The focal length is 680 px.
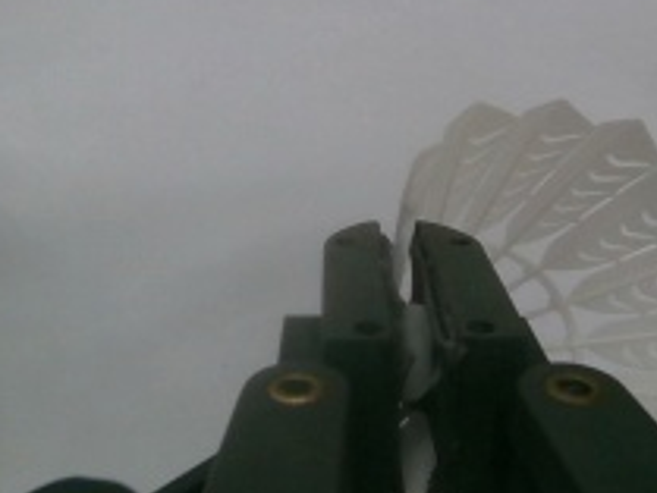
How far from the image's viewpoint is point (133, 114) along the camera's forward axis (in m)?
0.234

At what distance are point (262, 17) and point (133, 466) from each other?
0.596 ft

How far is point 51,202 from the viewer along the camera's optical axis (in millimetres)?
208

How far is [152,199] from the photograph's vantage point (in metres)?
0.209

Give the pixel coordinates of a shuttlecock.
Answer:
(608, 252)

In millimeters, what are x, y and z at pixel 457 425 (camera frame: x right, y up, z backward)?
(14, -20, -75)

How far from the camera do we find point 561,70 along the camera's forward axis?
0.809ft

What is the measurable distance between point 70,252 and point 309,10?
0.455 feet

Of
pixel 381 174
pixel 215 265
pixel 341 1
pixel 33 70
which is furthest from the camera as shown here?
pixel 341 1

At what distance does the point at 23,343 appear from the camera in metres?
0.178

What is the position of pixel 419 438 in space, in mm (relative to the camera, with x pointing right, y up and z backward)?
(11, -23, -81)

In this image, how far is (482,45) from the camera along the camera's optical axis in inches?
10.12

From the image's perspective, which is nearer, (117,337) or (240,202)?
(117,337)

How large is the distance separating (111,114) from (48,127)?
2.1 cm

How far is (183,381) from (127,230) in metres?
0.054

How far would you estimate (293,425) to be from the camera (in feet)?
0.218

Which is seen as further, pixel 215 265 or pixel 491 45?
pixel 491 45

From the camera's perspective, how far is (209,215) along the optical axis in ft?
0.672
